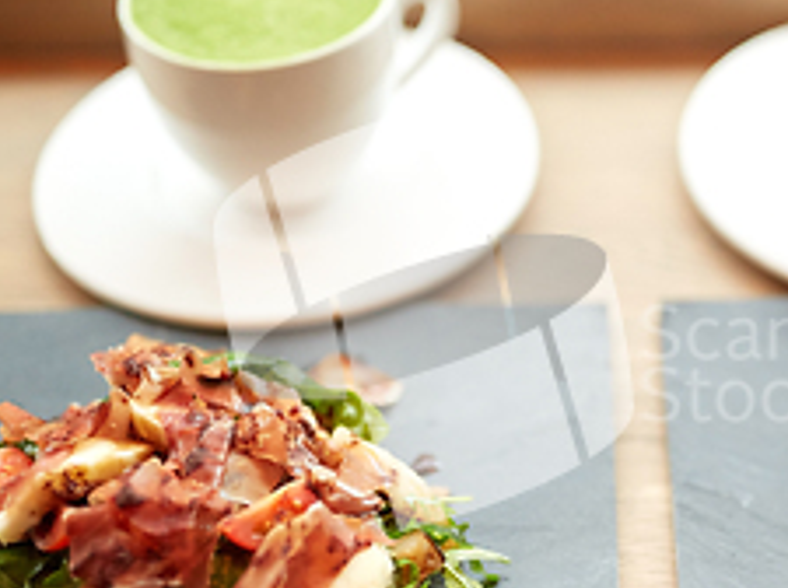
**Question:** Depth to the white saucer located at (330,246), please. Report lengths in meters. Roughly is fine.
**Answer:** 0.59 m.

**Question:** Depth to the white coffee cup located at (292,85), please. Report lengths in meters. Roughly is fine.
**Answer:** 0.54 m.

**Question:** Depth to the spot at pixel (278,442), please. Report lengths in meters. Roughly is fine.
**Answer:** 0.49 m.

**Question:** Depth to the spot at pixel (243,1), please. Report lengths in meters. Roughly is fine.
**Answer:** 0.57 m.

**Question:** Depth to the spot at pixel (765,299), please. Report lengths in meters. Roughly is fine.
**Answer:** 0.59 m.

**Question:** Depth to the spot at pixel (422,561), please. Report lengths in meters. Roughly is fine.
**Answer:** 0.50 m.

